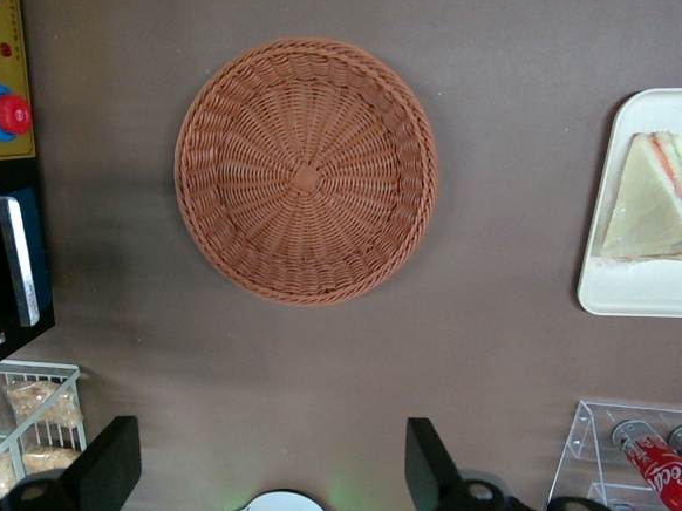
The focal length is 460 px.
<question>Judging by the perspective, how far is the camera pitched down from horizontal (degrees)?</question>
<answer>72 deg.</answer>
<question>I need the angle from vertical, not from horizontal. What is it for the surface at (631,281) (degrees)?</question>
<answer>89 deg.</answer>
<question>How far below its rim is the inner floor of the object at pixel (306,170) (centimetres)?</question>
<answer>4.6 cm.</answer>
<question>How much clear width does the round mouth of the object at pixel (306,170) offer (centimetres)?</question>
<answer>27.4 cm.</answer>
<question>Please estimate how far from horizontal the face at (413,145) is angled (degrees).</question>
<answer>63 deg.</answer>
